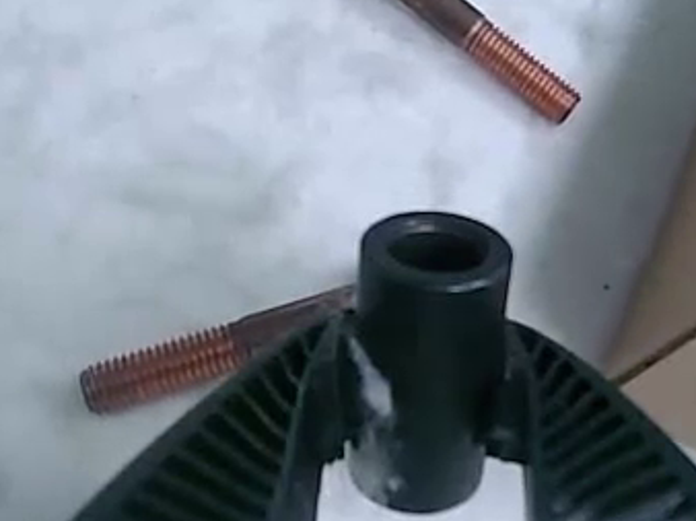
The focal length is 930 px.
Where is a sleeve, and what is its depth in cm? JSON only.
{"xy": [433, 338], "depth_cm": 11.6}
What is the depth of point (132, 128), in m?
0.195
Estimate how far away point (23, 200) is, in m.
0.184
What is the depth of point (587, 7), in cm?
23.5
